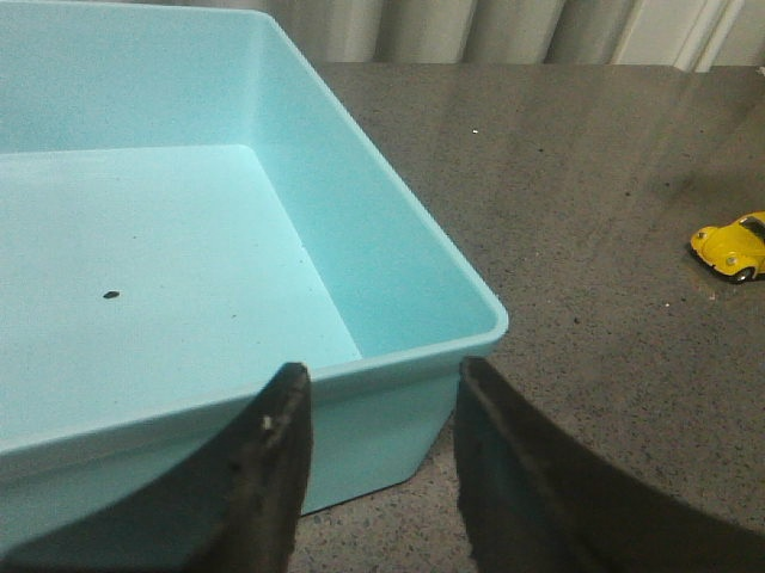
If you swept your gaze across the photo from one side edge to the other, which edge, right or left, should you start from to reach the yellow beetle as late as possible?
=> Left.
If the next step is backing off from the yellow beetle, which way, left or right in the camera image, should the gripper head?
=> Left.
